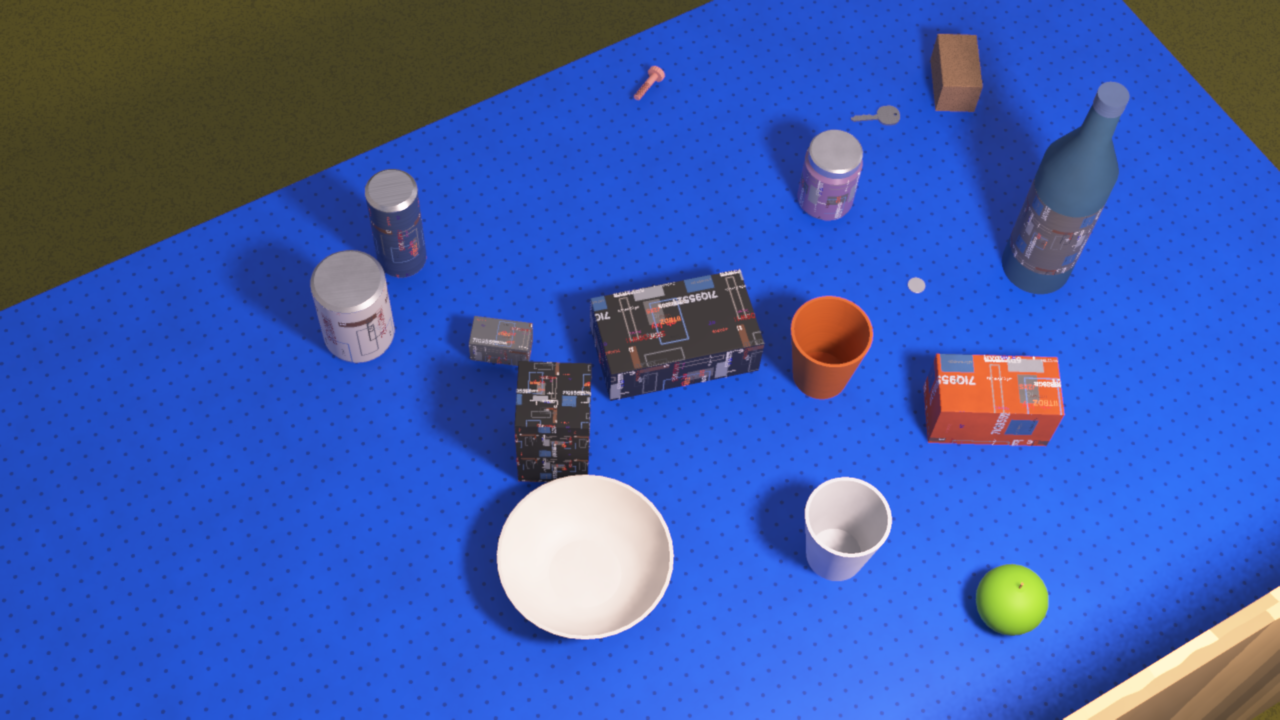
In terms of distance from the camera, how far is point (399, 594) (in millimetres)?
1632

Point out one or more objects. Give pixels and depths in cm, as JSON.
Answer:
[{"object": "cup", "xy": [844, 527], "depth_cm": 167.2}, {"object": "bowl", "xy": [585, 557], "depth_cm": 165.3}]

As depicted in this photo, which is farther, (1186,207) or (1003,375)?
(1186,207)

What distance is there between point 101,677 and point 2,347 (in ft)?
1.269

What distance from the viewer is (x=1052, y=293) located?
182.6cm

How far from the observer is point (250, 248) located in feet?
5.961

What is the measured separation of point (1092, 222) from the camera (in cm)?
171.5

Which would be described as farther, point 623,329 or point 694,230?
point 694,230

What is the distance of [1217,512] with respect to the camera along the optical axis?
170.6 cm

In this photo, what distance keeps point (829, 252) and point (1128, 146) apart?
0.385 metres

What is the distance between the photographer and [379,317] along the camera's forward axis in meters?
1.698

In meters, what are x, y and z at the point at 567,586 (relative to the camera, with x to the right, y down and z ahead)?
(-0.071, 0.221, 1.638)

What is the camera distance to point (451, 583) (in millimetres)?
1639

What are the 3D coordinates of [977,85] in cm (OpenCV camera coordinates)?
(38.2, -31.1, 190.2)

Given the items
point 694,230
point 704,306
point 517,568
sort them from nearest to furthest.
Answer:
point 517,568 → point 704,306 → point 694,230

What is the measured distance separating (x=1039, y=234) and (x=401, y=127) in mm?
1289

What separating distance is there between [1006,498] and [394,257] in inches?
26.80

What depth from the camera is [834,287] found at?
182.0 cm
